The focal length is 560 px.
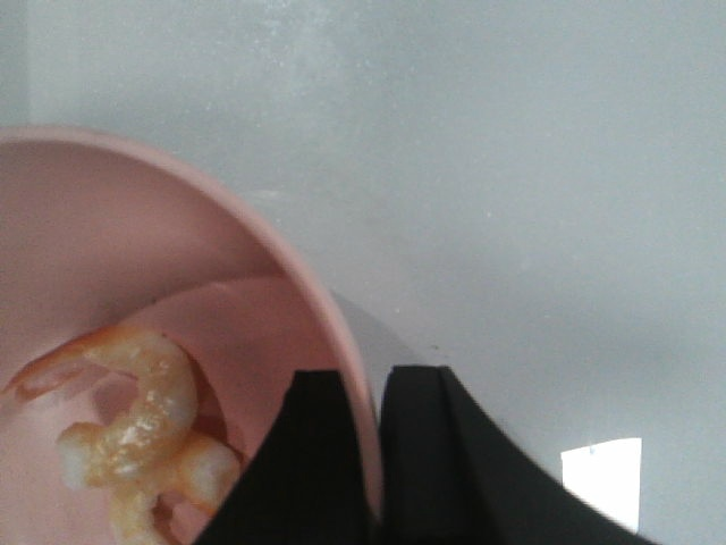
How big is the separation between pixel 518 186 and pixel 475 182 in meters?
0.011

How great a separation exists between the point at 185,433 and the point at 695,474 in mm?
133

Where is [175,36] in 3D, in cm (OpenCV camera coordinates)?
(-5.4, -6.5, 16.5)

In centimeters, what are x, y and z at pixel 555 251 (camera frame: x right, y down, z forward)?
(5.1, -0.2, 14.6)

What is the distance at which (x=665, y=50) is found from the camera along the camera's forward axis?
141mm

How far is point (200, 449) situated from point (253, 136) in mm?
88

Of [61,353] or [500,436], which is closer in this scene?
[500,436]

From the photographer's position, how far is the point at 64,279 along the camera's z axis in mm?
145

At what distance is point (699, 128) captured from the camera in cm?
14.0

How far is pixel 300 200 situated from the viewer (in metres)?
0.158

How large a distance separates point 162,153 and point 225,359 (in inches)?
2.46

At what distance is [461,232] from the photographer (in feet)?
0.493

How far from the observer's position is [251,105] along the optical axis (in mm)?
161

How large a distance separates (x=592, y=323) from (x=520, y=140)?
5.1cm

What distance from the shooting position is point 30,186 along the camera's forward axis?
0.406ft

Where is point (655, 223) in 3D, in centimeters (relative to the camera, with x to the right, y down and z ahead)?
(7.4, -0.9, 14.2)

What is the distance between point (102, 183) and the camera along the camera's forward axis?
125 millimetres

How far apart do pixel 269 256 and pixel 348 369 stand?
0.119ft

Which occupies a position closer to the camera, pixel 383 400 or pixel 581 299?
pixel 383 400

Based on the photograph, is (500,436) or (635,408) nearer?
(500,436)

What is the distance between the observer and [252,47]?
0.526 ft
